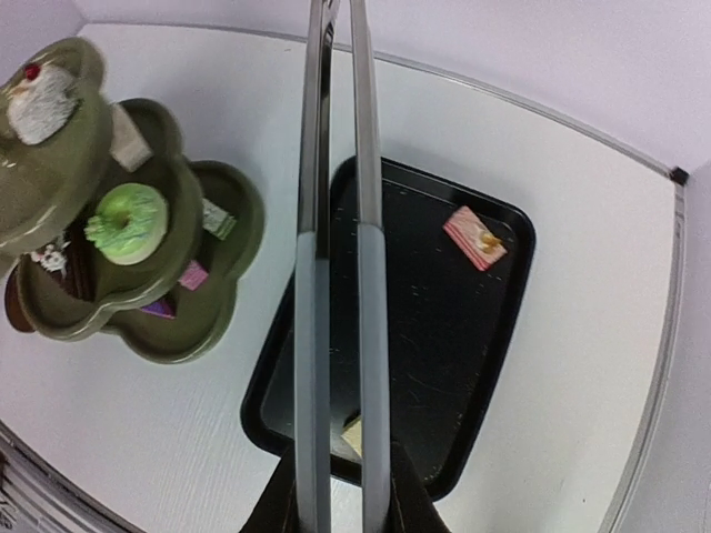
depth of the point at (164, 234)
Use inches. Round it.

11 inches

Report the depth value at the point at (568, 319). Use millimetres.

398 millimetres

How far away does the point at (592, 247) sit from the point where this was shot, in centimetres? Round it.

41 centimetres

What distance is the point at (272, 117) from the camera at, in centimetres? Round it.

46 centimetres

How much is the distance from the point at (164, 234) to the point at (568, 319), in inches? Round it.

17 inches

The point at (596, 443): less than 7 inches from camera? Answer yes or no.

no

